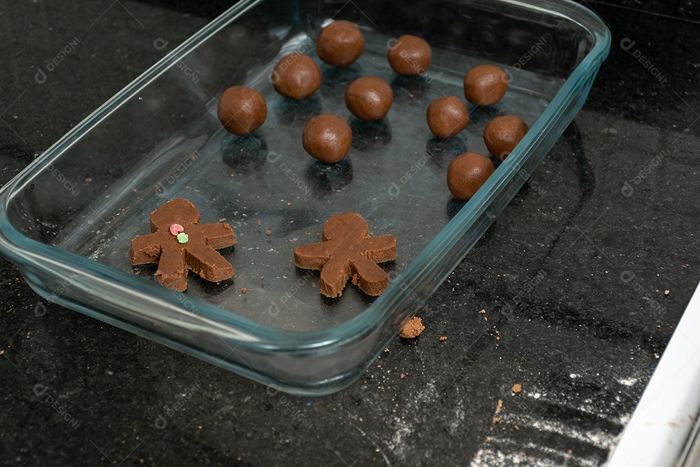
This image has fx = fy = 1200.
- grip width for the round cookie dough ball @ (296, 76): 3.2 centimetres
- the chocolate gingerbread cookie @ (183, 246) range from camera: 69.8 centimetres
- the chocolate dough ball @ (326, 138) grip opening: 3.1 centimetres
